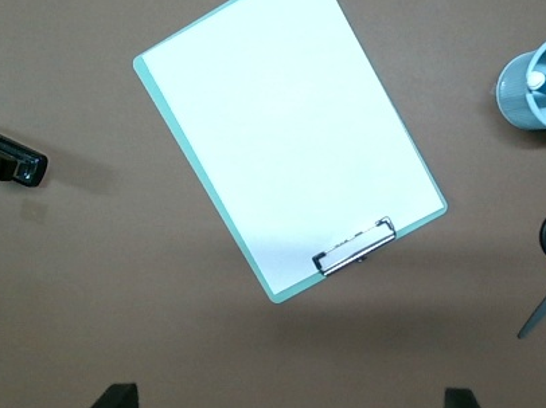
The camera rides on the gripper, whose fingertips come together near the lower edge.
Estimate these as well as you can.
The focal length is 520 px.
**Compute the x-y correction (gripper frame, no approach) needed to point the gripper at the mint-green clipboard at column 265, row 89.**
Left by 5.4 centimetres and up by 14.4 centimetres

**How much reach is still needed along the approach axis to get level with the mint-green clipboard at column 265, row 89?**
About 41.0 centimetres

